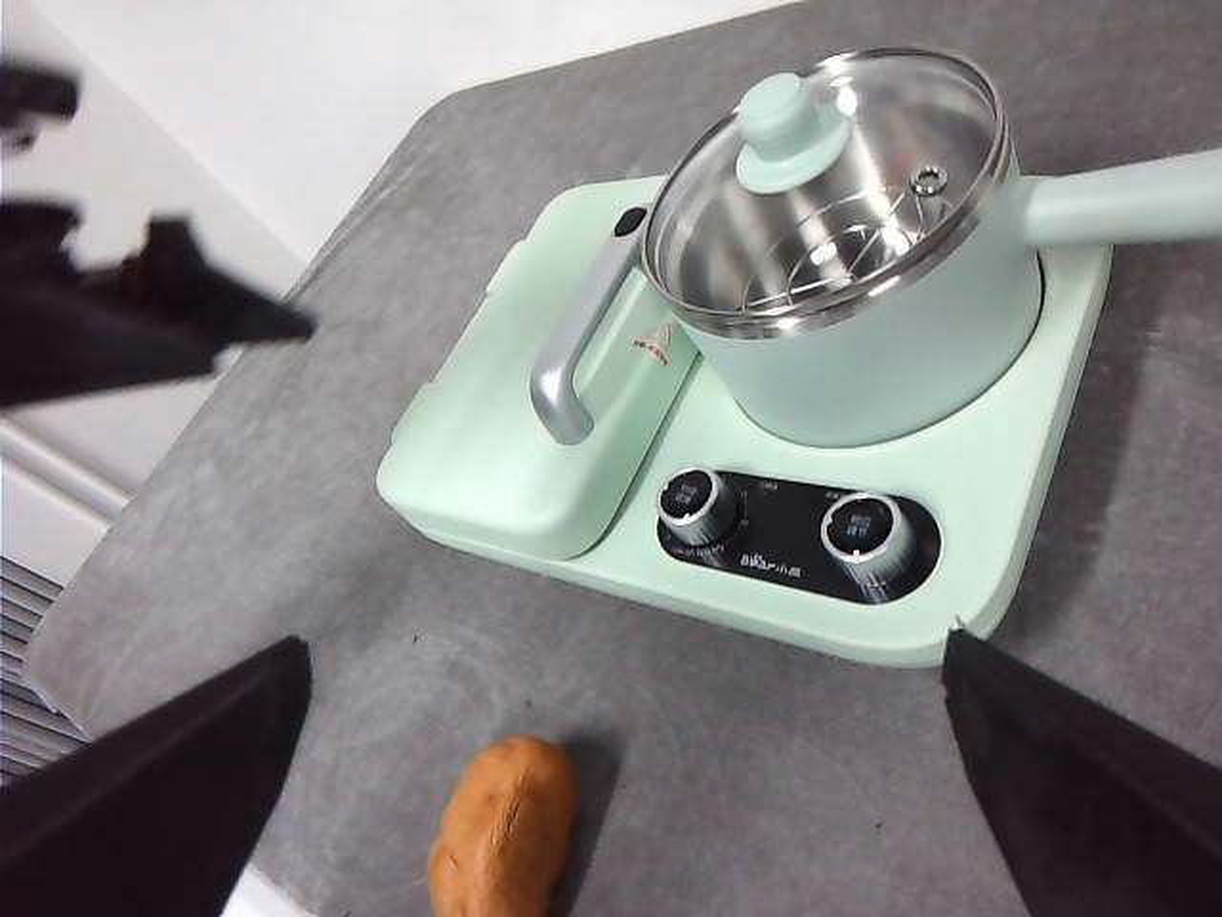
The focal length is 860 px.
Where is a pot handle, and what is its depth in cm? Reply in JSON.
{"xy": [1159, 199], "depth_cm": 30.6}
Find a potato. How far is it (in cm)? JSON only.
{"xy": [499, 854], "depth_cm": 37.4}
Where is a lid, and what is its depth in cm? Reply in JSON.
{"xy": [850, 172], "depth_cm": 35.9}
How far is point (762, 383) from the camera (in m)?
0.375
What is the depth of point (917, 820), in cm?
34.0
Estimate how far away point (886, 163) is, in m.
0.362
